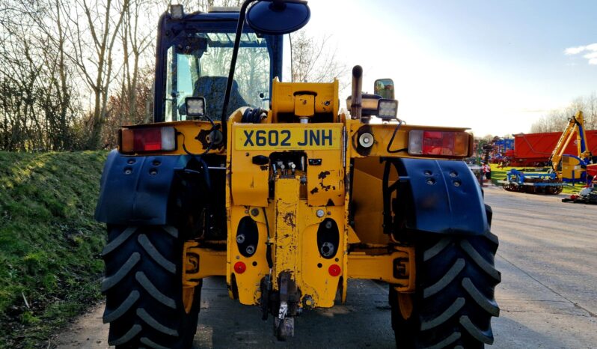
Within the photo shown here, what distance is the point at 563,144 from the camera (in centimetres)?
1902

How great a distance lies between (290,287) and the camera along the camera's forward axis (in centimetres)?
212

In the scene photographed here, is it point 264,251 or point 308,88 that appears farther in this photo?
point 308,88

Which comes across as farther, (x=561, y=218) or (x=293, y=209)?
(x=561, y=218)

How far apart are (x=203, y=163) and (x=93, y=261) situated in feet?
10.2

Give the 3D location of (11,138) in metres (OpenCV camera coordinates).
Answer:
(-5.74, -0.71, 8.28)

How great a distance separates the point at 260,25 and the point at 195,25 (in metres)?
2.31

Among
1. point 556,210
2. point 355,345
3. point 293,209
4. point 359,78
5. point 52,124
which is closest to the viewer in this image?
point 293,209

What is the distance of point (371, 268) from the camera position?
2.56 metres

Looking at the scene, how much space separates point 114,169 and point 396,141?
5.46 feet

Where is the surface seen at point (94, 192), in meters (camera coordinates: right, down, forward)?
(-3.52, 0.32, 7.14)

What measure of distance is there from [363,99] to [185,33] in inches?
78.4

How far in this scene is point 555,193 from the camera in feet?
60.3

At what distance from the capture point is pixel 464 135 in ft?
8.02

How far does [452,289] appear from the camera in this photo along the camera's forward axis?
231 centimetres

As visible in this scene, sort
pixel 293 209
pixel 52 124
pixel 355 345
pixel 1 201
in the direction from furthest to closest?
pixel 52 124, pixel 1 201, pixel 355 345, pixel 293 209

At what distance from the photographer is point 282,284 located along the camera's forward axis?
211 cm

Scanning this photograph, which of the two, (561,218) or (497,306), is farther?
(561,218)

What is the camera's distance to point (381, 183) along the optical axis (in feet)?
10.4

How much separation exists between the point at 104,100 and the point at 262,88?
32.1ft

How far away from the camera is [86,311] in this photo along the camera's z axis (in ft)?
11.9

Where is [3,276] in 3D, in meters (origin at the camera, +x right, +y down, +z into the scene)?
(-2.64, 0.91, 3.70)

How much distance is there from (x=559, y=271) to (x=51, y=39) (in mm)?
12081
